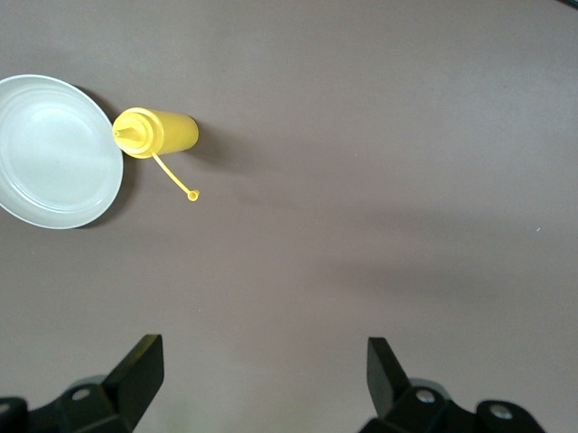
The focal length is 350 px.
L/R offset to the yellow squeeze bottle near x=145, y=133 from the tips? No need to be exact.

121 mm left.

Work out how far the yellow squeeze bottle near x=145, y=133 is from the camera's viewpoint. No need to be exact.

320 mm.

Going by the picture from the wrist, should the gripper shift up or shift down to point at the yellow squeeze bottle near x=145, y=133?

Up.

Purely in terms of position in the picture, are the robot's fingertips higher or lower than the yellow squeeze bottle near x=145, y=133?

Lower.

